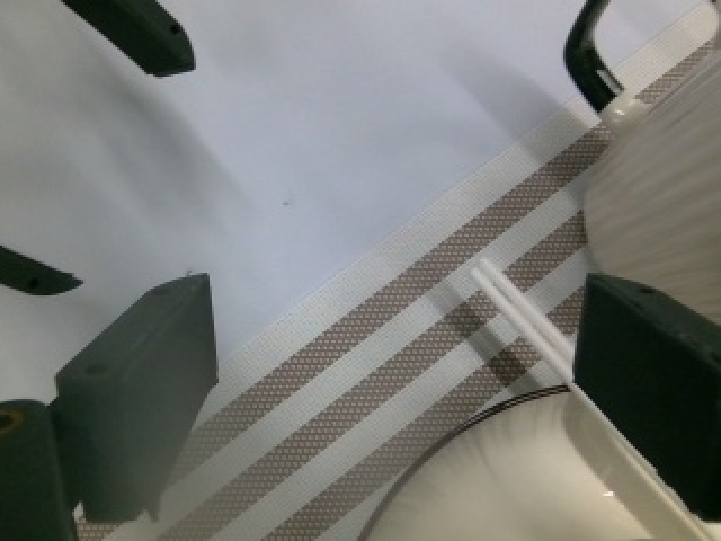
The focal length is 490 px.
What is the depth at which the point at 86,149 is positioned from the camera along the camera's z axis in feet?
0.65

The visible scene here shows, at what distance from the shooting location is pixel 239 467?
177 millimetres

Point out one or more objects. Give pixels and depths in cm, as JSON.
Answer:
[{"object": "white plate", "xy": [505, 474], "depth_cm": 16.8}, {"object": "striped placemat", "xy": [384, 327], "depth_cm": 18.5}]

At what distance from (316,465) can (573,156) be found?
0.509ft

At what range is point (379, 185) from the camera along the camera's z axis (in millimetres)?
195

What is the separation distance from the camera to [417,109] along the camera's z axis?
20.0cm

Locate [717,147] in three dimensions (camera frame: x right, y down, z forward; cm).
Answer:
(8.3, -2.9, 11.4)

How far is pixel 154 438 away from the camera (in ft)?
0.23

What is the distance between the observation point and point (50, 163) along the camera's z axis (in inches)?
7.74

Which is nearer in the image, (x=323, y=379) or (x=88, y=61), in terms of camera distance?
(x=323, y=379)

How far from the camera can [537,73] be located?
0.20 metres

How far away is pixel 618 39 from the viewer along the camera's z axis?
20.5cm

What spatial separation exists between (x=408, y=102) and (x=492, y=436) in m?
0.13

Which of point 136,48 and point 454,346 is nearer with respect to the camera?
point 136,48

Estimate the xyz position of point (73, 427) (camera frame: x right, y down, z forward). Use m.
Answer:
(-0.037, 0.020, 0.062)

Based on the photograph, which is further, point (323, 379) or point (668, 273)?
point (323, 379)

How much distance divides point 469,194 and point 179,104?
124 millimetres

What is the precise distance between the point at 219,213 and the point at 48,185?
0.235 feet
